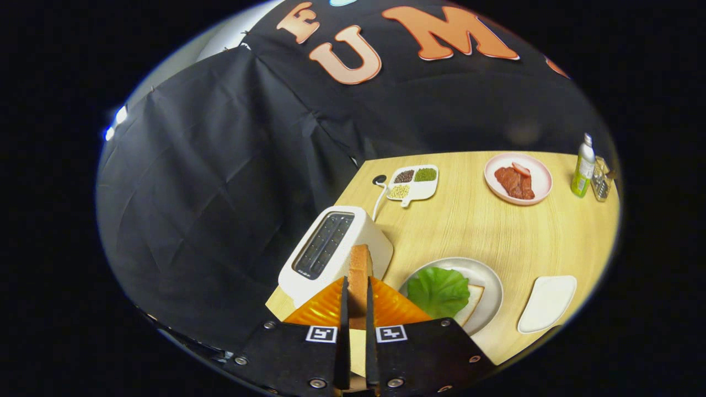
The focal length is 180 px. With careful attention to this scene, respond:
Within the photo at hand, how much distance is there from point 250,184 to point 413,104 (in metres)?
0.82

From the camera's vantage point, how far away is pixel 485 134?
48.5cm

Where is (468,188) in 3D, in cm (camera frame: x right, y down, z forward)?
(29.7, -5.1, 41.8)

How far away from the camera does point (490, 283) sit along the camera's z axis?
226 millimetres

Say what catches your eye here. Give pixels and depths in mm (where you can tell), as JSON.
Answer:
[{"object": "green bottle", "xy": [583, 165]}, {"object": "grey plate", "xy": [488, 280], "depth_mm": 232}, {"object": "small glass jar", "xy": [601, 181]}, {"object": "empty white tray", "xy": [546, 303]}, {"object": "leafy greens", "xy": [438, 289], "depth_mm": 269}, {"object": "wooden table", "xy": [496, 231], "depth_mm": 299}]

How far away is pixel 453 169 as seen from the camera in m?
0.50

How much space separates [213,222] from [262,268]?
0.37m

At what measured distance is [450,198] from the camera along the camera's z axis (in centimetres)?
43.2

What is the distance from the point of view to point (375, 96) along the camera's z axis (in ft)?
2.07

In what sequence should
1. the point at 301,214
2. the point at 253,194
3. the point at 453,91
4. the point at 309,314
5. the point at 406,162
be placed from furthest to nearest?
1. the point at 301,214
2. the point at 253,194
3. the point at 406,162
4. the point at 453,91
5. the point at 309,314

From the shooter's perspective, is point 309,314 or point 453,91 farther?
point 453,91

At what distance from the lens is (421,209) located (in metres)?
0.46

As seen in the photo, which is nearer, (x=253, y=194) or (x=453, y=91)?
(x=453, y=91)

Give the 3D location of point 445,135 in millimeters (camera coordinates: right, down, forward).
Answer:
(354, -323, 613)

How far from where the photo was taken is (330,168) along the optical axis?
1030mm

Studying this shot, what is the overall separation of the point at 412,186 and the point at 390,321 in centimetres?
48.3

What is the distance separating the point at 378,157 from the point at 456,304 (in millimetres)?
946

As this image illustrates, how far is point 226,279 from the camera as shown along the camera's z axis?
2.147 feet
